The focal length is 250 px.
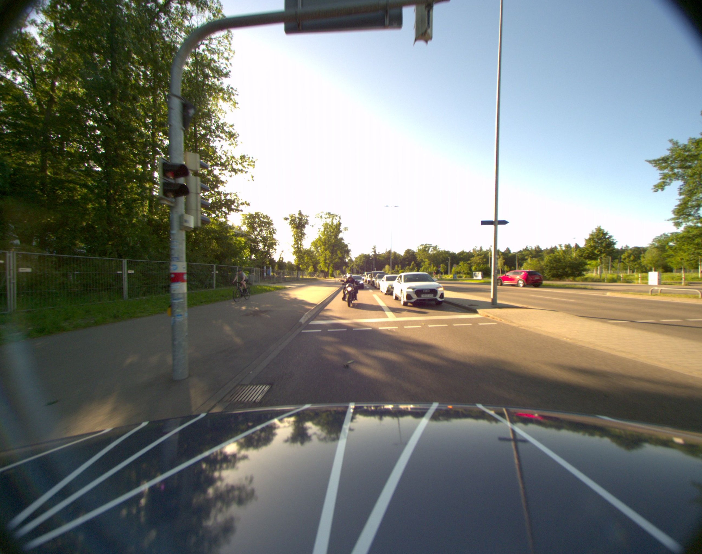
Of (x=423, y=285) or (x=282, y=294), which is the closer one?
(x=423, y=285)

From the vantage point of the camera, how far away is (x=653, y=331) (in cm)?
618

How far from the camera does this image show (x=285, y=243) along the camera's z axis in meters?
72.6

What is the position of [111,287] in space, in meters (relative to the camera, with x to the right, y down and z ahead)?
(-10.77, 0.45, 11.19)

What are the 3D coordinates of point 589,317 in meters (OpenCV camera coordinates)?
(7.93, 1.34, 8.15)

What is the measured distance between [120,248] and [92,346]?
942 cm

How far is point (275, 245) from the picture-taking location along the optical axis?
78270 mm

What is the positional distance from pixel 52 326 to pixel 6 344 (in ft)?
5.36

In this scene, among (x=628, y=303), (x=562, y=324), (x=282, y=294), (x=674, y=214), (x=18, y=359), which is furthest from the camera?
(x=674, y=214)

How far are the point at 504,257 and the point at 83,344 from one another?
285 feet

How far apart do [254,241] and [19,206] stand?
5410 centimetres

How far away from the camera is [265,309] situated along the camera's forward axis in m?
10.8

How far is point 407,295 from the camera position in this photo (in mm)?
10817

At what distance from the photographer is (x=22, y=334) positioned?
5.91m

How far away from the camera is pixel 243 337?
6.55 meters

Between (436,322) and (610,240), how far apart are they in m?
34.6

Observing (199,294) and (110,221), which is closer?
(110,221)

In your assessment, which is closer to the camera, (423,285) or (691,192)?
(423,285)

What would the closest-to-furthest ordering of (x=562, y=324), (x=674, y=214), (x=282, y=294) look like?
(x=562, y=324), (x=282, y=294), (x=674, y=214)

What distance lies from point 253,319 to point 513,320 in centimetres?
837

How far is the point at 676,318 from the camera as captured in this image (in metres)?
7.48

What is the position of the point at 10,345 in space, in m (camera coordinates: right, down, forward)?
(-6.95, 1.41, 5.08)

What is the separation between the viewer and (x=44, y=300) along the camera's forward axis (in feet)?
29.4
